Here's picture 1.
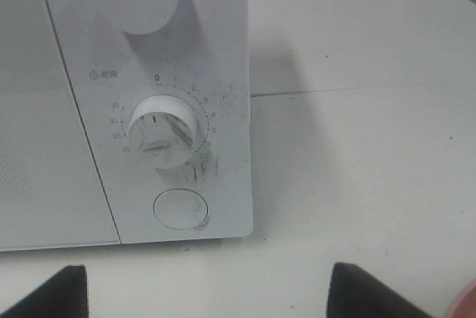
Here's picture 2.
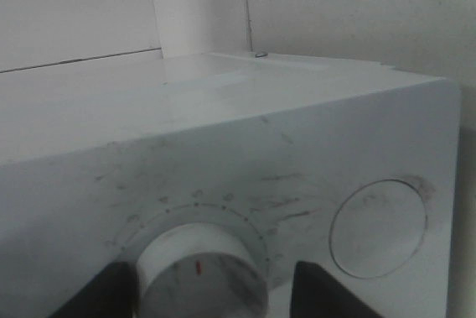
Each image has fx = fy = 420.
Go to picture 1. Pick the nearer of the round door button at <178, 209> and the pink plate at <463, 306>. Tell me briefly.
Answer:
Pretty sure it's the pink plate.
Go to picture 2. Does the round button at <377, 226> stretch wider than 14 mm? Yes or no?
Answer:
yes
